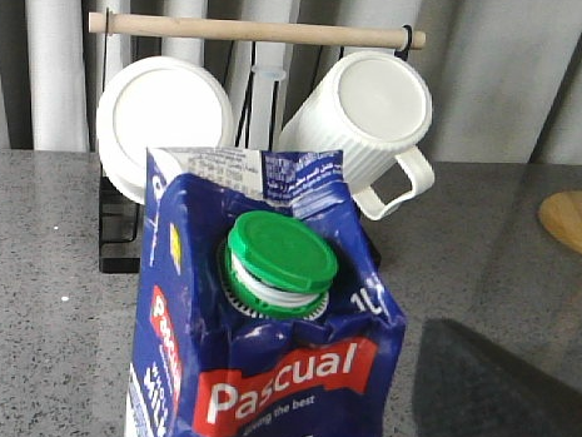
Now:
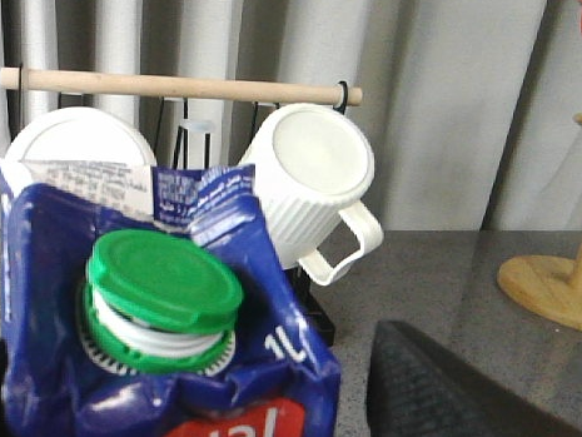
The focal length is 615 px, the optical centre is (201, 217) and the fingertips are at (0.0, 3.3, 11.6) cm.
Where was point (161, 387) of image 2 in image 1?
[282, 327]
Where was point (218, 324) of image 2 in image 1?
[322, 287]
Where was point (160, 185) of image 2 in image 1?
[267, 167]
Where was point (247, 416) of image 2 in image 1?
[335, 347]
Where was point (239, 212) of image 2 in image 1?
[332, 195]
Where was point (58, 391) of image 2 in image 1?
[218, 328]
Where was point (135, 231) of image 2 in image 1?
[257, 211]
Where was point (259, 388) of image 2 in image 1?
[348, 331]
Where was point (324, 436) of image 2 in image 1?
[390, 365]
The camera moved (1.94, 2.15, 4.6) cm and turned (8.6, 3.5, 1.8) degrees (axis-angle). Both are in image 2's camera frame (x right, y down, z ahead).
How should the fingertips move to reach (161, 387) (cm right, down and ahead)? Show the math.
Match in image 1: (282, 327)
Lens distortion: small
Corrected for the turn = (282, 327) rotated by (-8.6, -3.5, -1.8) degrees = (251, 422)
Shift in x = 251 - 161 = 90 px
Pixels from centre = 251 - 201 = 50 px
Depth = (focal length * move right - pixels from centre * move ahead) / shift = (615 * 1.94 - 50 * 4.6) / 90 = (1193.1 - 230) / 90 = 963.1 / 90 = 10.7 cm
Right of the camera = (x - centre x) * depth / focal length = (161 - 201) * 10.7 / 615 = -0.7 cm
Down from the camera = (y - centre y) * depth / focal length = (387 - 217) * 10.7 / 615 = 3.0 cm
From the fingertips = (right, down, depth) - fingertips = (-0.7, 3.0, 10.7) - (0.0, 3.3, 11.6) = (-0.7, -0.3, -0.9) cm
If I closed now, would that point be between the fingertips? yes
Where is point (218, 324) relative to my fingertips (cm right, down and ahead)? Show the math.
Match in image 1: (322, 287)
Lens distortion: small
Corrected for the turn = (322, 287) rotated by (-8.6, -3.5, -1.8) degrees = (290, 378)
Shift in x = 290 - 218 = 72 px
Pixels from centre = 290 - 201 = 89 px
Depth = (focal length * move right - pixels from centre * move ahead) / shift = (615 * 1.94 - 89 * 4.6) / 72 = (1193.1 - 409.4) / 72 = 783.7 / 72 = 10.9 cm
Right of the camera = (x - centre x) * depth / focal length = (218 - 201) * 10.9 / 615 = 0.3 cm
Down from the camera = (y - centre y) * depth / focal length = (324 - 217) * 10.9 / 615 = 1.9 cm
From the fingertips = (right, down, depth) - fingertips = (0.3, 1.9, 10.9) - (0.0, 3.3, 11.6) = (0.3, -1.4, -0.7) cm
If I closed now, would that point be between the fingertips? maybe
